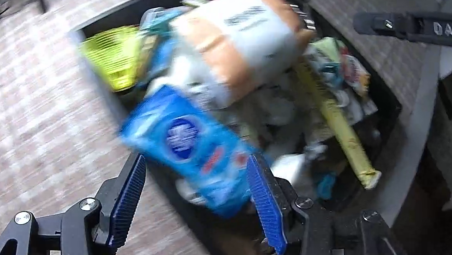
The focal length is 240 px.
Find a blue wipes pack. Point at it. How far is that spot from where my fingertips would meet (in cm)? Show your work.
Where the fingertips would meet: pixel (196, 156), depth ≈ 13.1 cm
Blue wipes pack: pixel (165, 127), depth ≈ 19.5 cm
Ahead = object depth − fingertip depth = 19.5 − 13.1 = 6.4 cm
Right of the fingertips ≈ -2.6 cm
Down from the fingertips ≈ -0.8 cm
Distance = √(ahead² + right² + down²) = √(6.4² + (-2.6)² + (-0.8)²) = 7.0 cm
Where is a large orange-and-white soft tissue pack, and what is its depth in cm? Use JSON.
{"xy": [241, 38], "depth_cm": 18.8}
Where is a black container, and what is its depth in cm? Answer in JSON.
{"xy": [229, 239], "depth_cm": 20.3}
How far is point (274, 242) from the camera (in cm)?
6.6
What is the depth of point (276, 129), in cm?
21.7
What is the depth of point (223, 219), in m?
0.213
